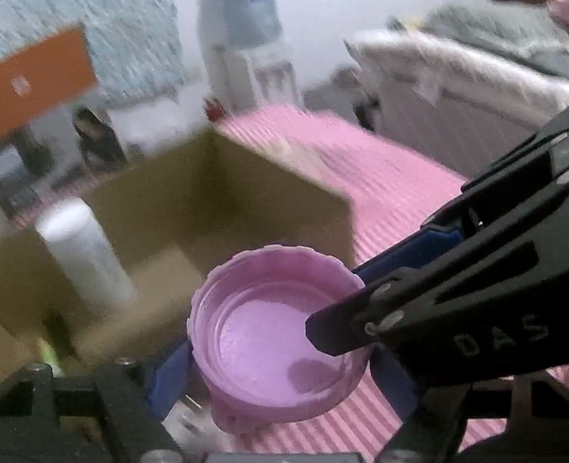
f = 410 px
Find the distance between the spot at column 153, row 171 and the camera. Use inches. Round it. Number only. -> 16
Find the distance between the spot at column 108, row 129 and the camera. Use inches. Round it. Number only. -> 47
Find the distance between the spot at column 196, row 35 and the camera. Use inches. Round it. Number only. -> 71
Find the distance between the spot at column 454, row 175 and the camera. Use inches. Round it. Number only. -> 18
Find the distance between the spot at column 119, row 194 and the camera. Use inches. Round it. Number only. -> 15
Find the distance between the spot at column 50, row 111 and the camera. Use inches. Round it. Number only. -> 41
